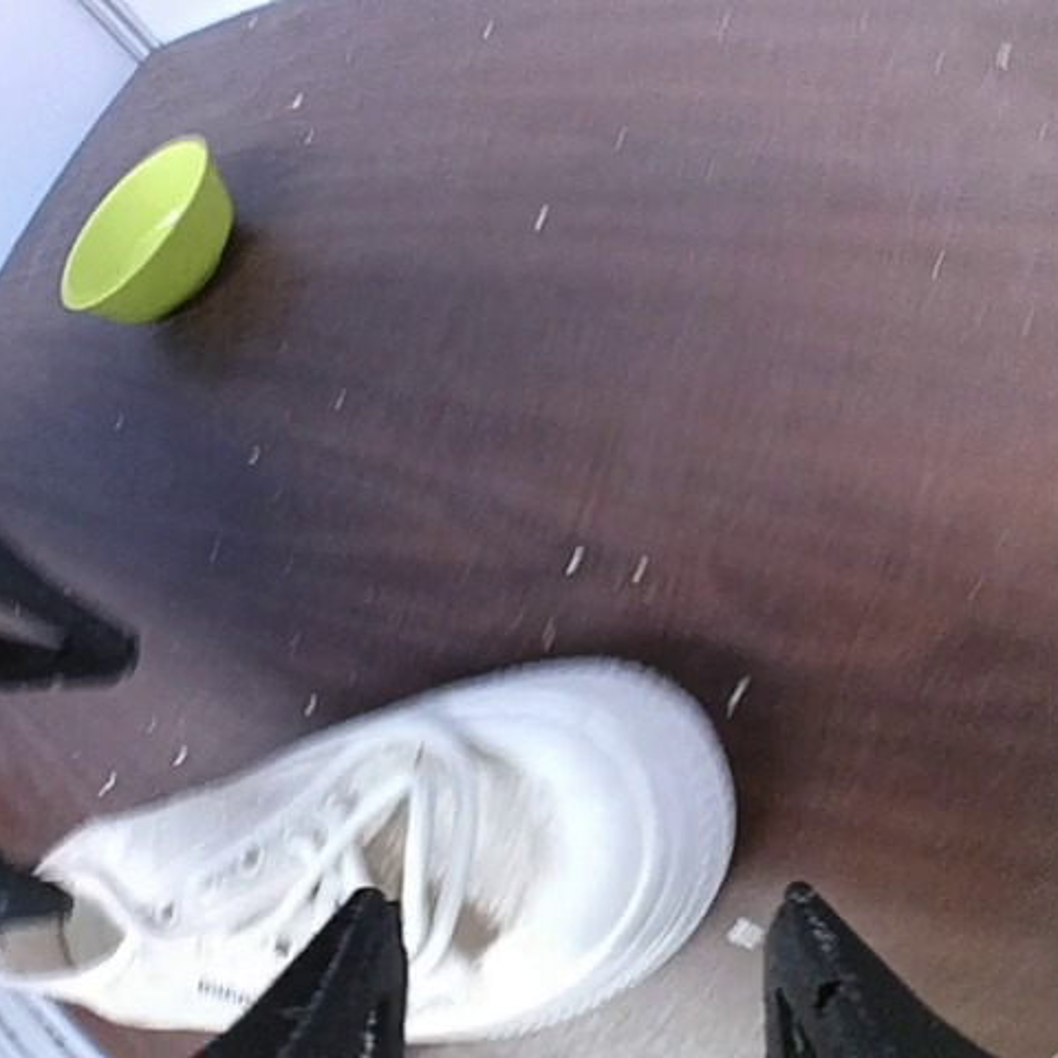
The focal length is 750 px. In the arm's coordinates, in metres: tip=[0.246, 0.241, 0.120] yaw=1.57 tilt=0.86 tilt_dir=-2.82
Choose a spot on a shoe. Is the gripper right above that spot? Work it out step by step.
Shoe: pixel (541, 810)
Where the gripper would land: (700, 876)
Gap right in the image ≈ -0.033 m
Gap up in the image ≈ 0.018 m
Image right, in the arm's axes = (cos(yaw), sin(yaw)) = (cos(1.57), sin(1.57)) = (0.001, 1.000)
Image up, in the arm's axes = (-sin(yaw), cos(yaw)) = (-1.000, 0.001)
Move = gap right × image right + gap up × image up = -0.033 × (0.001, 1.000) + 0.018 × (-1.000, 0.001) = (-0.018, -0.033) m
Goal = tip + move = (0.246, 0.241) + (-0.018, -0.033) = (0.228, 0.208) m
Distance to move = √((-0.018)² + (-0.033)²) = 0.038 m
Lined up (within 0.02 m)? 0.038 ≥ 0.02, so no
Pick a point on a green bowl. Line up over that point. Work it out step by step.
Green bowl: pixel (148, 274)
Where the gripper would land: (700, 876)
Gap right in the image ≈ -0.247 m
Gap up in the image ≈ 0.256 m
Image right, in the arm's axes = (cos(yaw), sin(yaw)) = (cos(1.57), sin(1.57)) = (0.001, 1.000)
Image up, in the arm's axes = (-sin(yaw), cos(yaw)) = (-1.000, 0.001)
Move = gap right × image right + gap up × image up = -0.247 × (0.001, 1.000) + 0.256 × (-1.000, 0.001) = (-0.256, -0.247) m
Goal = tip + move = (0.246, 0.241) + (-0.256, -0.247) = (-0.010, -0.006) m
Distance to move = √((-0.256)² + (-0.247)²) = 0.356 m
Lined up already (within 0.02 m)? 0.356 ≥ 0.02, so no
